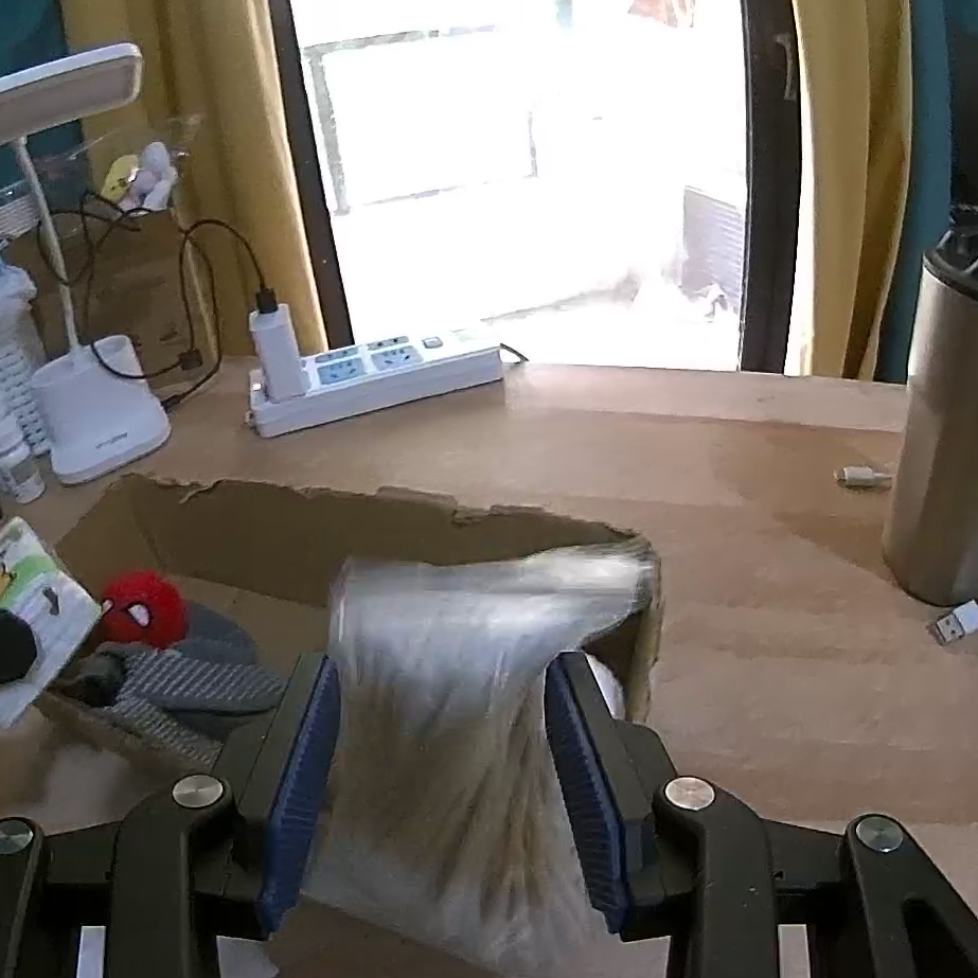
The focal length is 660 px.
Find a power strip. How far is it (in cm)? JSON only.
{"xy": [357, 379], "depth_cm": 46.2}
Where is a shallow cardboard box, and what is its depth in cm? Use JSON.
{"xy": [258, 552], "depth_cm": 30.7}
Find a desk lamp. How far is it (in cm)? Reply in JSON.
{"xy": [105, 419], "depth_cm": 47.8}
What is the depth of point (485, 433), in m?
0.430
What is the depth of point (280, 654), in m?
0.293
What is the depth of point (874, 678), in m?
0.228
